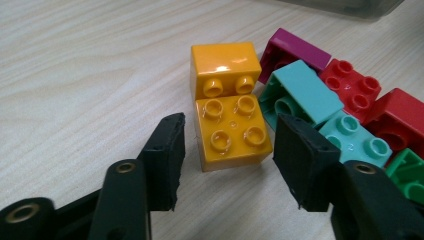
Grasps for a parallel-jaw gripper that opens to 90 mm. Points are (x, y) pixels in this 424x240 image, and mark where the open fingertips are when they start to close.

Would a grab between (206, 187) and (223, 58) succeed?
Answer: Yes

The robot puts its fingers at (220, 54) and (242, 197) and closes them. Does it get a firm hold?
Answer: Yes

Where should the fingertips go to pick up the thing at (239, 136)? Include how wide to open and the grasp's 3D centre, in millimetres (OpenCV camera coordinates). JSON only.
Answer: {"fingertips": [[189, 66], [263, 177]], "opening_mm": 76, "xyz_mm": [5, -2, 117]}

